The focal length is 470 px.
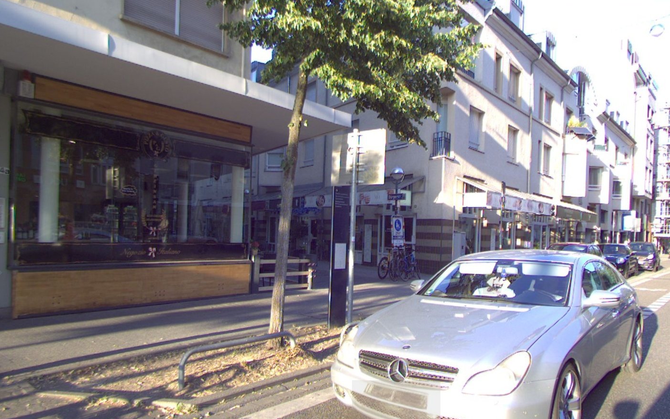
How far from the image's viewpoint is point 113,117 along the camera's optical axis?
8.25 metres

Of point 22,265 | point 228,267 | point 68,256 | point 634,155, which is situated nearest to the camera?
point 22,265

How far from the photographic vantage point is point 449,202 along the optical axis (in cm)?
1767

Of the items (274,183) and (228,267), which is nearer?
(228,267)

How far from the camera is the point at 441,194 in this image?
17.5 m

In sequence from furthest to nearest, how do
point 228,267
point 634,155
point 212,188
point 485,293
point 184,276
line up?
point 634,155 > point 212,188 > point 228,267 > point 184,276 > point 485,293

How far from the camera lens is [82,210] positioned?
20.0 metres

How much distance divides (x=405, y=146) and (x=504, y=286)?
47.0 ft

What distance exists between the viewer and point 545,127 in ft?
84.2

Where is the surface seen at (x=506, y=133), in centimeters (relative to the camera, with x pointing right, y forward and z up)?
(767, 2157, 326)

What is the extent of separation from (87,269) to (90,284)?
0.82ft

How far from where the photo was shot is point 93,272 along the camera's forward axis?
795 cm

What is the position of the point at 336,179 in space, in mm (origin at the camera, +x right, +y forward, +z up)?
(29, 7261, 431)

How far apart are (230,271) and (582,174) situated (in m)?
25.5

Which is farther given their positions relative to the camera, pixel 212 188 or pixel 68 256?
pixel 212 188

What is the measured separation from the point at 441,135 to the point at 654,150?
1582 inches

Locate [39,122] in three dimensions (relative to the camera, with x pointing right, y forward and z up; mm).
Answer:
(-4609, 7419, 1294)

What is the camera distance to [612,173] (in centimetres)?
3354

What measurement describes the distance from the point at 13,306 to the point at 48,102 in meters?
3.06

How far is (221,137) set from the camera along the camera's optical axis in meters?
9.89

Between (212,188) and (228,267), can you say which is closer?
(228,267)

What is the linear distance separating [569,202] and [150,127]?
77.5 feet

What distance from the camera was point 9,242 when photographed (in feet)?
28.6
